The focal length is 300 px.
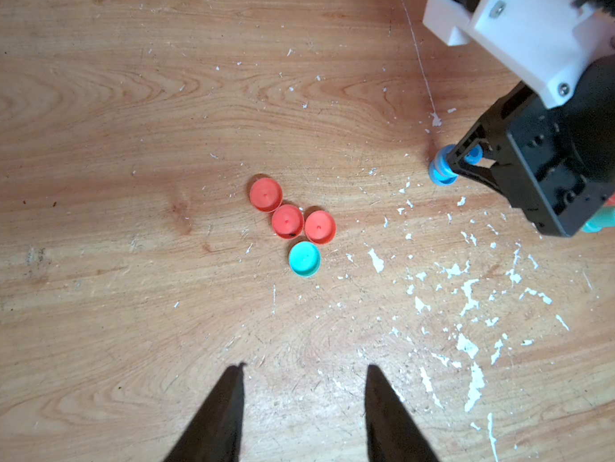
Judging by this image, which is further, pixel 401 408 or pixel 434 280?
pixel 434 280

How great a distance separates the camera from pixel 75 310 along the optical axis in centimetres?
21.5

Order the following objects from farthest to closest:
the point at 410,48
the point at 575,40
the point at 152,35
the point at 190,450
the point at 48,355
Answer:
the point at 410,48
the point at 152,35
the point at 48,355
the point at 575,40
the point at 190,450

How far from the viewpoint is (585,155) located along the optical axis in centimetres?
14.9

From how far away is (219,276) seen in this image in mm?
237

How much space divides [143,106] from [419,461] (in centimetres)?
26.3

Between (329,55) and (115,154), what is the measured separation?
196 millimetres

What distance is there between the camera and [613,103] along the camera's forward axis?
0.130 meters

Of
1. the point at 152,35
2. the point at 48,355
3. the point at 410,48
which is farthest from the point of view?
the point at 410,48

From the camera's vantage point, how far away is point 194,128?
237mm

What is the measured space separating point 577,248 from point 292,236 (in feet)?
0.951

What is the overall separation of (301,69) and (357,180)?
10.4cm

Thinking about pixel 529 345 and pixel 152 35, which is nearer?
pixel 152 35

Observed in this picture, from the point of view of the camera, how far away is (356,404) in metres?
0.256

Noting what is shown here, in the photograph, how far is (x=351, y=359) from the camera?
25.7cm

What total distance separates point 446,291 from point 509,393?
0.104 meters

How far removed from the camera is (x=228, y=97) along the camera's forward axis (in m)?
0.244

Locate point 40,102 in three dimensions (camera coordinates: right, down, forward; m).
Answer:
(-0.200, -0.090, 0.214)

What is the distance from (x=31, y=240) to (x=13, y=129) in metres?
0.078

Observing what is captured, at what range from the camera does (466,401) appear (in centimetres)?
27.7

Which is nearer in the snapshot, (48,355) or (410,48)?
(48,355)

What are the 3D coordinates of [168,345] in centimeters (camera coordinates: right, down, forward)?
(-10.5, 7.9, 22.7)

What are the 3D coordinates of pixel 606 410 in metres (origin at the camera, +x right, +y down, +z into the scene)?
(0.288, 0.161, 0.309)
